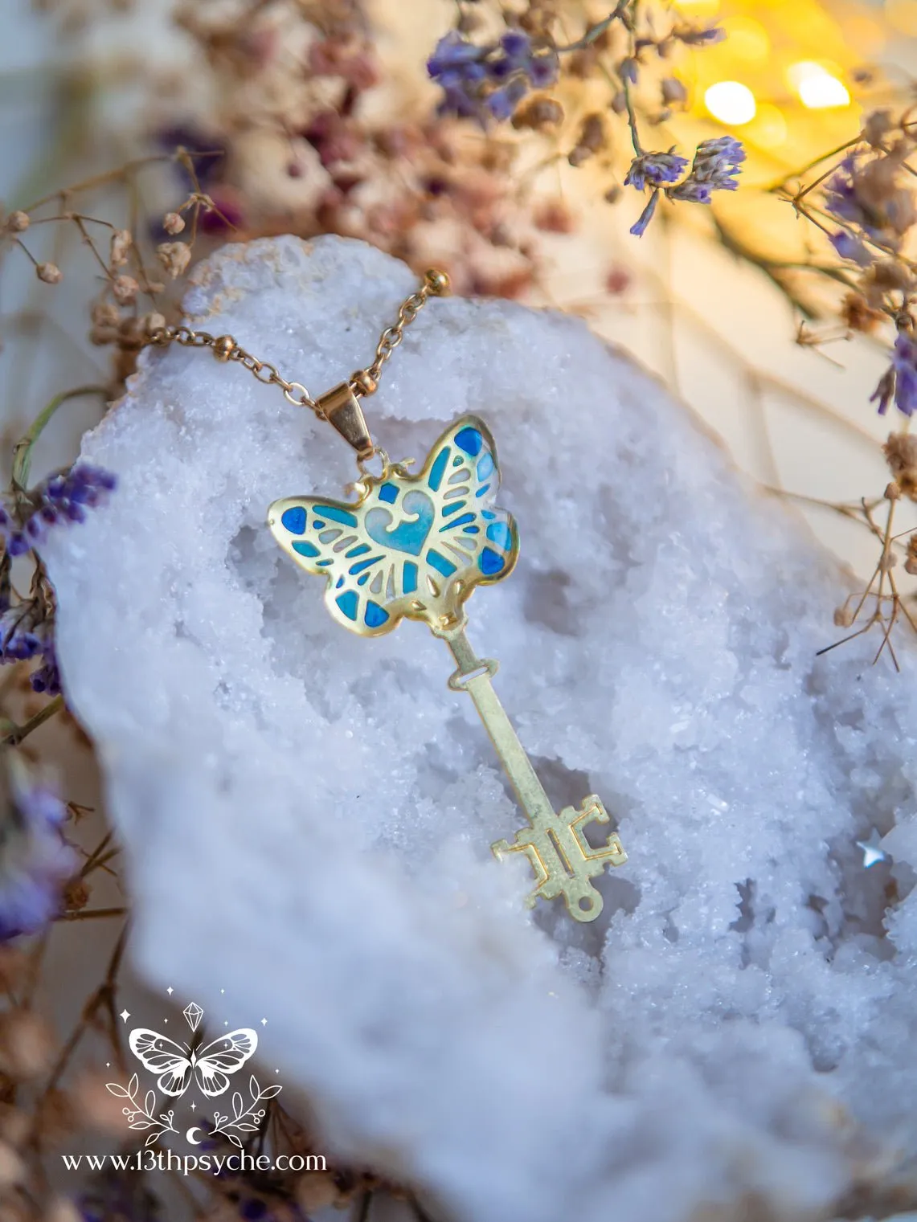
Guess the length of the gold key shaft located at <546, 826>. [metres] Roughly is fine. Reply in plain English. Somewhere around 0.03 m.
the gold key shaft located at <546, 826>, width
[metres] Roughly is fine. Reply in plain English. About 0.01 m.
